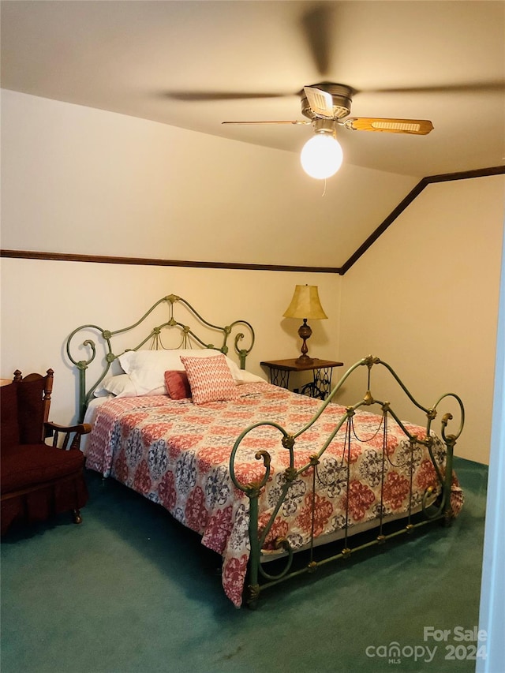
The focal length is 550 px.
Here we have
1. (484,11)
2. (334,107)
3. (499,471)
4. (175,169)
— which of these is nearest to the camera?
(499,471)

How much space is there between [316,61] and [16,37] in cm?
122

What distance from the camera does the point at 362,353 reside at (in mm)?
5609

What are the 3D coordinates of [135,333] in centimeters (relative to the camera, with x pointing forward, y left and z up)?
(442, 95, 3)

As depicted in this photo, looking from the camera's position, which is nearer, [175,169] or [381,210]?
[175,169]

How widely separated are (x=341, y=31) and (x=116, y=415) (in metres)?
2.66

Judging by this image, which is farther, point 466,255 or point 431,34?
point 466,255

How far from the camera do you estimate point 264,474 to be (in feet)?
8.43

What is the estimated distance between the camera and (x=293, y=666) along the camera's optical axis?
215 centimetres

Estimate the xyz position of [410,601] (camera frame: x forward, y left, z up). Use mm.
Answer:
(2598, -753, -1262)

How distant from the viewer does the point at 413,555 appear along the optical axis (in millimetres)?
3039

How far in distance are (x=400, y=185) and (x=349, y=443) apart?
2.92 metres

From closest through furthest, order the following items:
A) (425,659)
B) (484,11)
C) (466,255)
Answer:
(484,11)
(425,659)
(466,255)

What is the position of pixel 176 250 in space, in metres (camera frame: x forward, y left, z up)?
(4.48, 0.63, 0.71)

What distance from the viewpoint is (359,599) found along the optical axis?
2602mm

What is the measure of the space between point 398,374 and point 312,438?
2.40 meters

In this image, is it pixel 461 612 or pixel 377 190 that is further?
pixel 377 190

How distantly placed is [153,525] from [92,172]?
2252mm

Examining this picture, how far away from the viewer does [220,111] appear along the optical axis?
3.09 metres

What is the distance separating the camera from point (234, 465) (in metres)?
2.69

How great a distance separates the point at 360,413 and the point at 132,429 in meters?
1.52

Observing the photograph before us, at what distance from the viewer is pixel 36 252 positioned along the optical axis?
385 centimetres

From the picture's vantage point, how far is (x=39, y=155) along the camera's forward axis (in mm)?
3264
